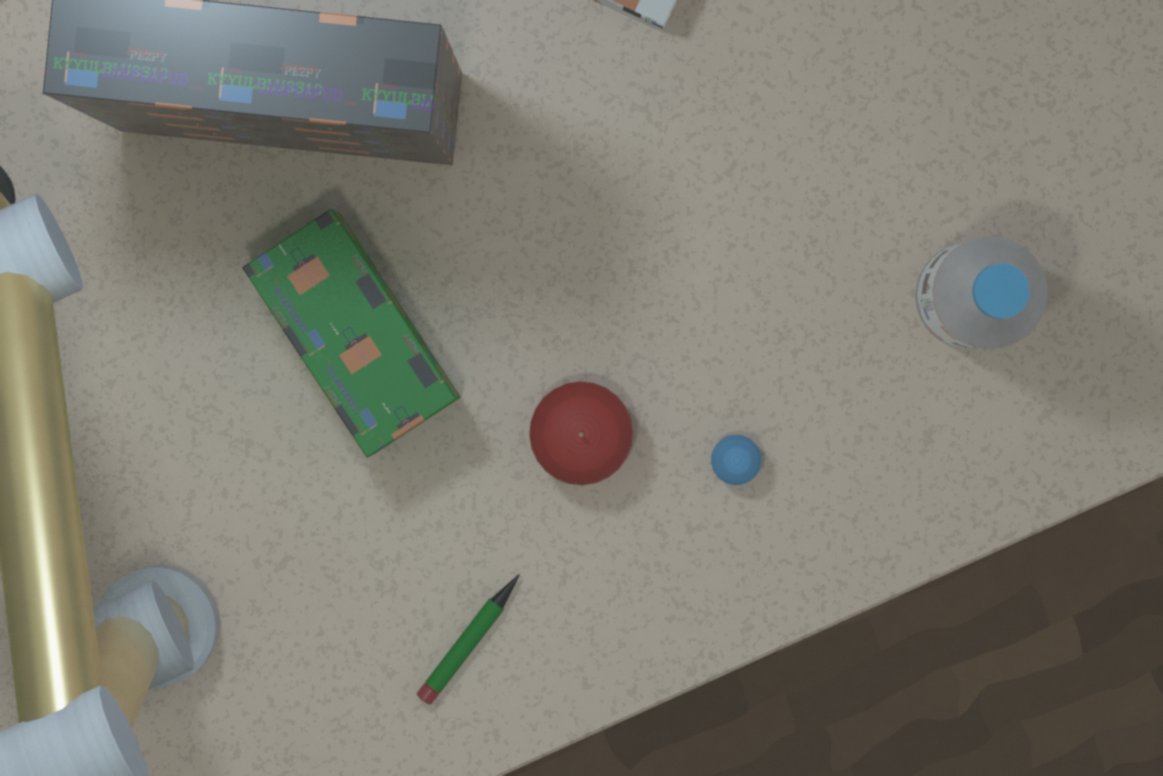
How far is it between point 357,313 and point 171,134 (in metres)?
0.164

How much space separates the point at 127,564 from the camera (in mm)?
1946

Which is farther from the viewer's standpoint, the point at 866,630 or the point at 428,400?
the point at 866,630

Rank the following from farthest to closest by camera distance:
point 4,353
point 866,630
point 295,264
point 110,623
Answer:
point 866,630 → point 295,264 → point 110,623 → point 4,353

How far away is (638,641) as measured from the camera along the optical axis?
6.385 feet

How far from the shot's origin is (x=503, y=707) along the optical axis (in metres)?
1.947

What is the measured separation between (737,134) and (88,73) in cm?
44.7

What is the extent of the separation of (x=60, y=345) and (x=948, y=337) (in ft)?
1.725

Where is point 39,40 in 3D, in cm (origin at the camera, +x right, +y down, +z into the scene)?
(-32.3, -20.7, 194.3)

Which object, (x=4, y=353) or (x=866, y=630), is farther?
(x=866, y=630)

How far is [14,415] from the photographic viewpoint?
5.178ft

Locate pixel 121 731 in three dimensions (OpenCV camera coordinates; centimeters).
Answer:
(-21.2, 15.9, 150.4)

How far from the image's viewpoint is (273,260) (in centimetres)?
187.0

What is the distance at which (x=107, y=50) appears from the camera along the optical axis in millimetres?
1657

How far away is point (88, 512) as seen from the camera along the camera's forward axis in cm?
194.5

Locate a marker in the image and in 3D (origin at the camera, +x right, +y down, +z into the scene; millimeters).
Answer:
(465, 644), at (-69, 152, 1935)

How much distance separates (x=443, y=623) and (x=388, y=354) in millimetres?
179

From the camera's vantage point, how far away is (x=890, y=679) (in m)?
2.664
